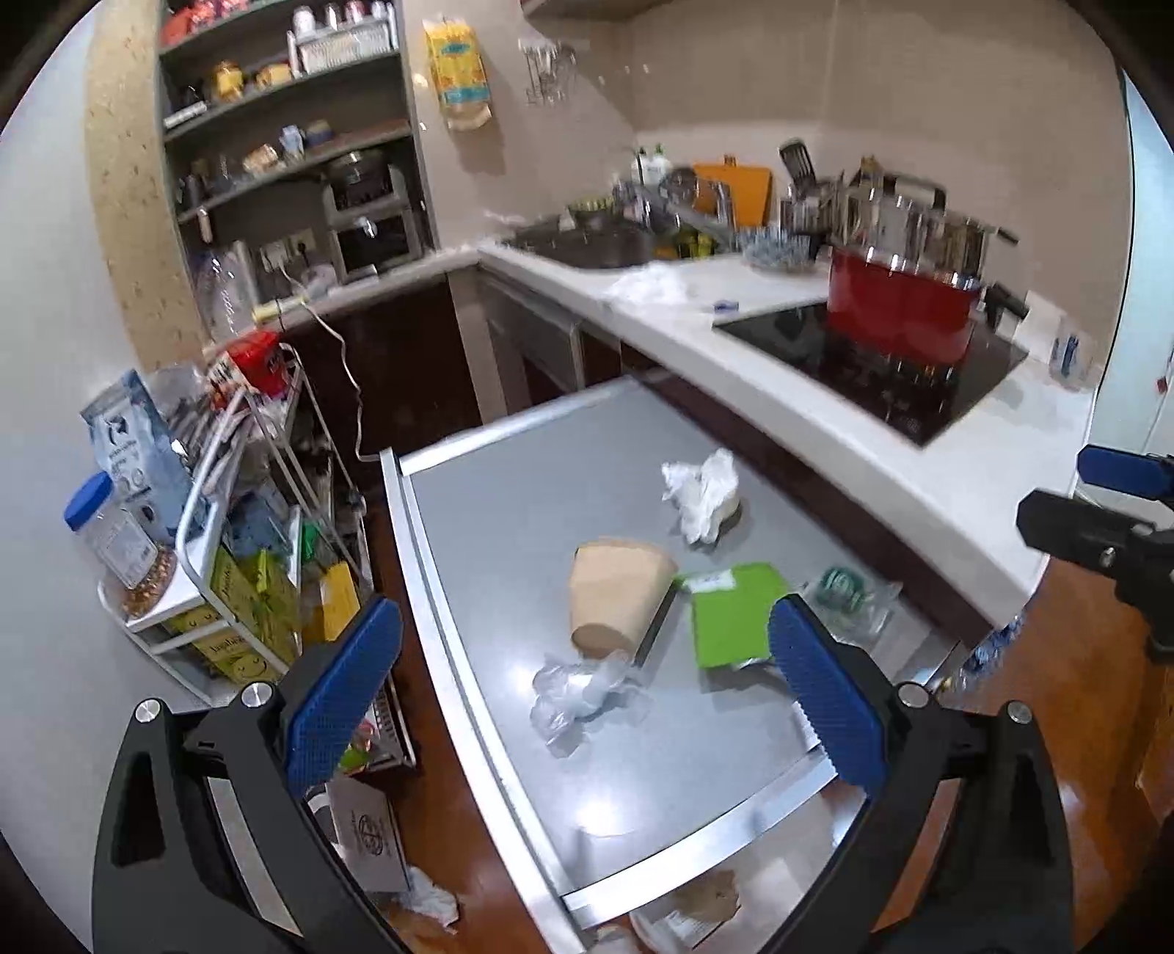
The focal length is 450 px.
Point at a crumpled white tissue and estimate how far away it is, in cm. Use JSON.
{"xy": [701, 492], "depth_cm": 42.1}
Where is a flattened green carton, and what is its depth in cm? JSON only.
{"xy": [738, 613], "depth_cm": 30.9}
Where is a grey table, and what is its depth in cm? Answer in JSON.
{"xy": [500, 529], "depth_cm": 46.1}
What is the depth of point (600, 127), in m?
1.14
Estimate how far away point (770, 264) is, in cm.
69.1
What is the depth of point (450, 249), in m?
1.20
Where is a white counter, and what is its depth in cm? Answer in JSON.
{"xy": [844, 412], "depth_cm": 35.0}
